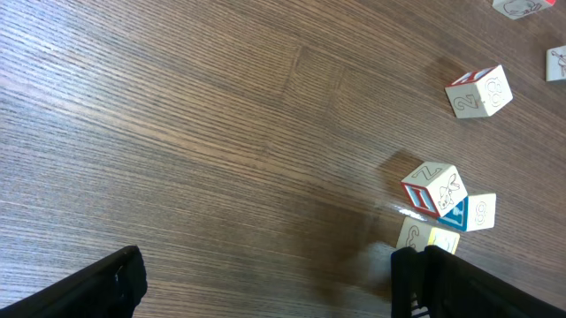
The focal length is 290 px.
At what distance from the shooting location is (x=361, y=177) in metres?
0.23

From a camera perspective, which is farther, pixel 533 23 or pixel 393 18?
pixel 533 23

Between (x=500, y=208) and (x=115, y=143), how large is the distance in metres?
0.34

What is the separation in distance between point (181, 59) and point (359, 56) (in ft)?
0.42

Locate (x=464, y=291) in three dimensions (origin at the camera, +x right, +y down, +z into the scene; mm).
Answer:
(47, 34, 74)

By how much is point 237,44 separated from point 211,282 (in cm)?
16.3

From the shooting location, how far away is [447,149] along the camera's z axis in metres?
0.25

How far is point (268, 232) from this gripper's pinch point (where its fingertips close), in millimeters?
115

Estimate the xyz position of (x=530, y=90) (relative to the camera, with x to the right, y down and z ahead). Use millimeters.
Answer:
(238, -67, 275)

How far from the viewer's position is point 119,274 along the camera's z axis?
0.266 feet

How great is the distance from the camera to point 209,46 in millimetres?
185

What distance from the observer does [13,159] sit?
159mm

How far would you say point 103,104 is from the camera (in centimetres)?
17.0

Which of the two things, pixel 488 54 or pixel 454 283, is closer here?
pixel 454 283

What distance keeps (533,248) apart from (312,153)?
27.1 cm

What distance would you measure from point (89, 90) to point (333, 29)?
0.544 feet

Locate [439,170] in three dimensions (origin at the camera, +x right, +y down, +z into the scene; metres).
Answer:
(0.119, 0.008, 0.219)

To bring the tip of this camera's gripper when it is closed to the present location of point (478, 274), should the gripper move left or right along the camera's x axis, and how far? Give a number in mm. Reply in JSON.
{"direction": "right", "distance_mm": 50}

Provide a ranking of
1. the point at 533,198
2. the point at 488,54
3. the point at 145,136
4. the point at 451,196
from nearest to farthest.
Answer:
1. the point at 145,136
2. the point at 451,196
3. the point at 488,54
4. the point at 533,198

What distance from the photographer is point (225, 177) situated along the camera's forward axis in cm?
19.5

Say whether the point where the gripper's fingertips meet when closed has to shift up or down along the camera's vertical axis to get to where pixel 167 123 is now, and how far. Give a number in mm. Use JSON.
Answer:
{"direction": "up", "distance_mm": 57}

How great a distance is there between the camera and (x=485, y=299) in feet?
0.22

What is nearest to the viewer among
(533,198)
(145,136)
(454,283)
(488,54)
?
(454,283)

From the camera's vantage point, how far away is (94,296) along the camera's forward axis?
71 millimetres

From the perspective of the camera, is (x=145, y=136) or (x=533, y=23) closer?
(x=145, y=136)

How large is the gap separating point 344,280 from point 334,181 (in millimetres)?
82

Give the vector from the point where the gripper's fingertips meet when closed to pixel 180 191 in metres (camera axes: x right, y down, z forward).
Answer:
(-0.067, -0.013, 0.092)
